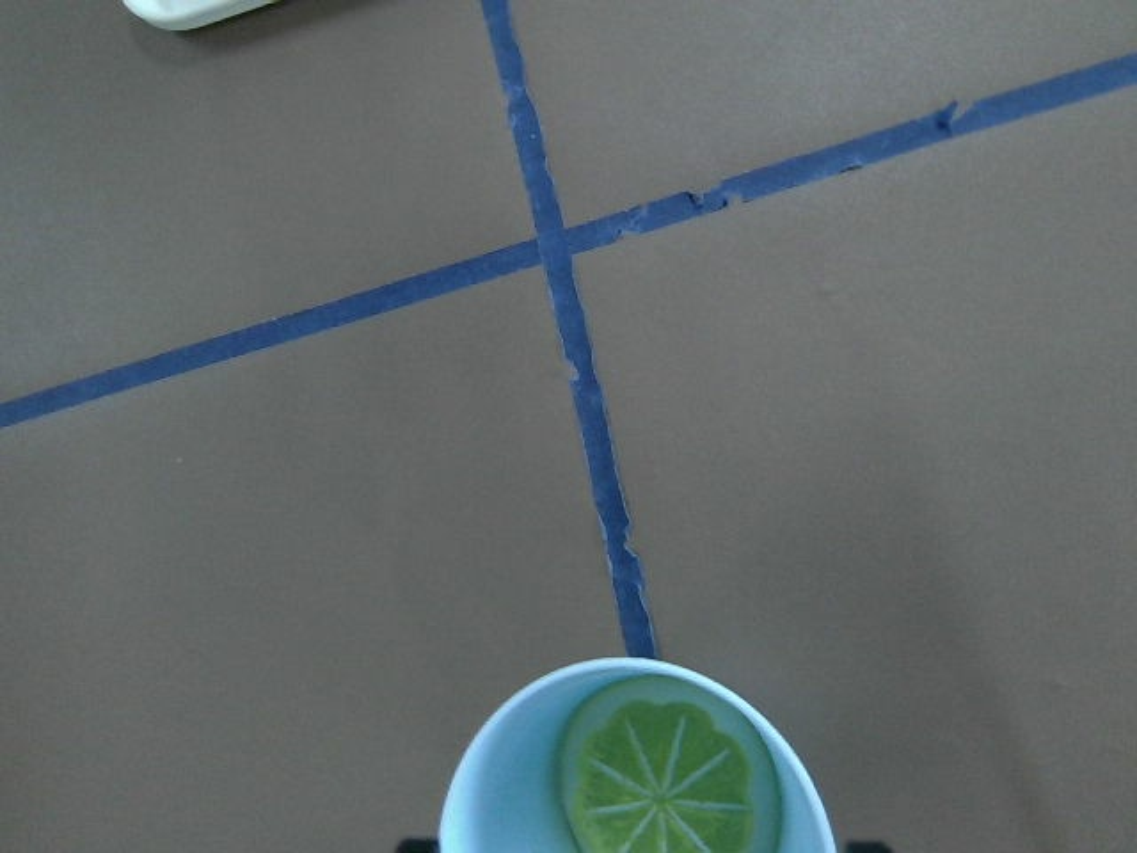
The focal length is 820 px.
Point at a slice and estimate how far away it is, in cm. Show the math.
Position in the image: (668, 772)
Endpoints: (562, 764), (771, 764)
Span in pixels = 771 - 562 = 209 px
Actual span: about 5.7 cm
Depth = focal length * actual span / span in pixels = 820 * 5.7 / 209 = 22.4 cm
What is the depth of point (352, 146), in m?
0.30
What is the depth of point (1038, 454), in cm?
23.1
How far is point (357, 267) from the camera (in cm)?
29.4
